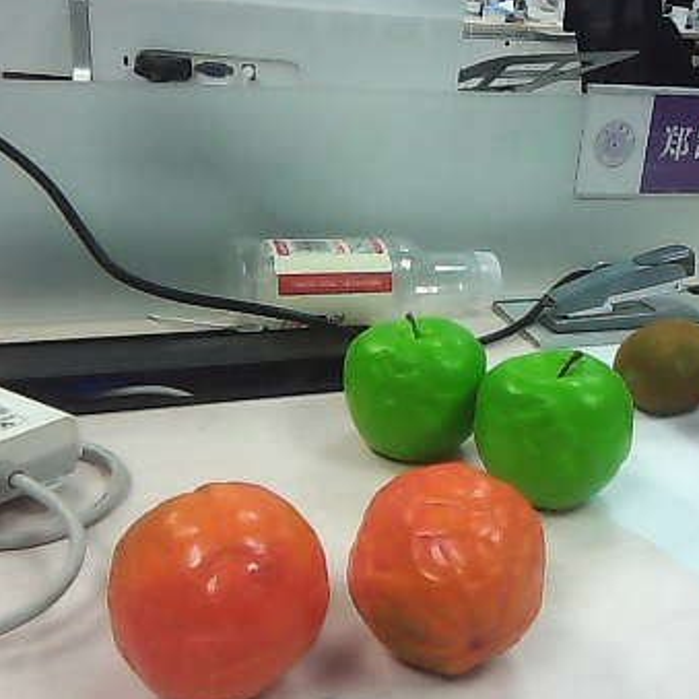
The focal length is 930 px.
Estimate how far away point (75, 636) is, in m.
0.369
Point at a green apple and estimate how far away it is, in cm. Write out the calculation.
Location: (555, 411)
Endpoints: (489, 375), (618, 468)
Size in pixels = √((618 − 489)² + (468 − 375)²) = 159 px
Real size ≈ 7.8 cm
Depth = focal length × real size ÷ size in pixels = 930 × 7.8 ÷ 159 = 45.6 cm
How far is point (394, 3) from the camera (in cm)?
78.8
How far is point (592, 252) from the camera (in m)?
0.784
